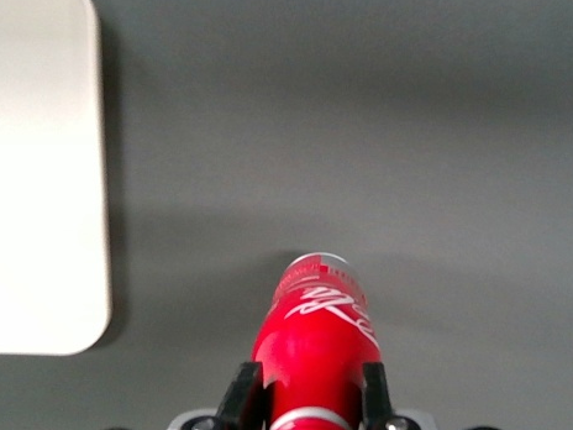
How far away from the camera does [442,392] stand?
31.3cm

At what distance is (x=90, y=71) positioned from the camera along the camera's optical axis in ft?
1.008

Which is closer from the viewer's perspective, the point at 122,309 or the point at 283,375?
the point at 283,375

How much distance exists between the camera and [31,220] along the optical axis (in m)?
0.320

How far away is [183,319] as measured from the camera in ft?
1.054

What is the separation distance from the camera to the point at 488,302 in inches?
12.03

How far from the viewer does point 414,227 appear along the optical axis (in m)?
0.304

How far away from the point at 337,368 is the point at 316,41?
21.9 centimetres

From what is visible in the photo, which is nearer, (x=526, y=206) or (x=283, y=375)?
(x=283, y=375)

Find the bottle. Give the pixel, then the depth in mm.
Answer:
(311, 391), 133 mm

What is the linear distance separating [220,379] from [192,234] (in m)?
0.100

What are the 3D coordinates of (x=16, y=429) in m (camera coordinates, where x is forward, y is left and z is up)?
(0.336, 0.182, -0.145)

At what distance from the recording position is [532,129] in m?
0.293

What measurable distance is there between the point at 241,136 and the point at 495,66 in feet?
0.550

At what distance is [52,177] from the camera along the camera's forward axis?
0.316 meters

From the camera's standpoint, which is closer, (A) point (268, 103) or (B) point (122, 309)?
(A) point (268, 103)

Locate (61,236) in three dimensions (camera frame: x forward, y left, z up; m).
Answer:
(0.320, 0.144, -0.014)

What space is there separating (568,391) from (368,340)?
0.757ft
